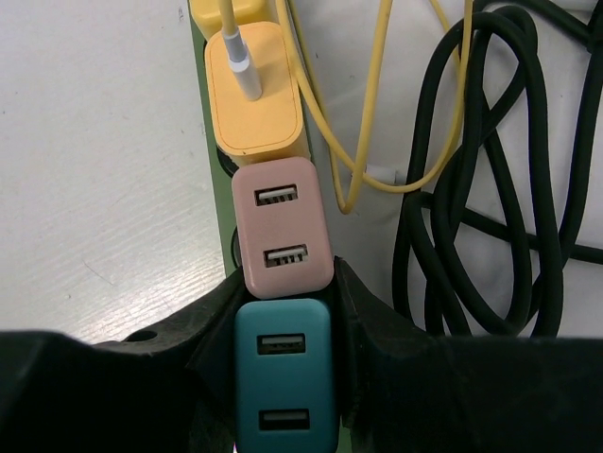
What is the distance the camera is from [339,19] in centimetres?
18.3

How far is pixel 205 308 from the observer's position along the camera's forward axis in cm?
9.2

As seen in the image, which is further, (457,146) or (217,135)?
(457,146)

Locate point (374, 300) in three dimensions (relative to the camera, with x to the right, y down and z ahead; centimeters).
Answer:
(1.9, 1.9, 9.5)

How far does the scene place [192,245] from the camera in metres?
0.178

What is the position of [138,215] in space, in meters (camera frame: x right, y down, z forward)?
(-0.079, -0.006, 0.181)

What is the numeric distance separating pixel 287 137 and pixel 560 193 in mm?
143

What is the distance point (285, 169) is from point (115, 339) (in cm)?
13.2

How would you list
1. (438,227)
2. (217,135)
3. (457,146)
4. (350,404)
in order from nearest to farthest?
(350,404), (217,135), (438,227), (457,146)

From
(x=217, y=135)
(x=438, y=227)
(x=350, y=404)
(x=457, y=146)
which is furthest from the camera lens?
(x=457, y=146)

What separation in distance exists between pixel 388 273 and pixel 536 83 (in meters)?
0.104

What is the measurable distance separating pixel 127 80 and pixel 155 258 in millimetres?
91

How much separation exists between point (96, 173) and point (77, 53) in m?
0.064

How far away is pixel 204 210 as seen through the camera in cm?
17.9

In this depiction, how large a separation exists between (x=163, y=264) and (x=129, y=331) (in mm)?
36

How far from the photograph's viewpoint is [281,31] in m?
0.102

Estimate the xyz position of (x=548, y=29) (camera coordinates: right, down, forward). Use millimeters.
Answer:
(121, -96, 177)

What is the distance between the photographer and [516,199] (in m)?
0.161

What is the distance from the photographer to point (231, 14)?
0.086m

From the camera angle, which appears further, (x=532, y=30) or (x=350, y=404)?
(x=532, y=30)

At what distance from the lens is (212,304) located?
9.4 centimetres

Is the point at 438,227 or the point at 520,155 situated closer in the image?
the point at 438,227

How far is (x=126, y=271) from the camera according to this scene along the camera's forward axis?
179 millimetres
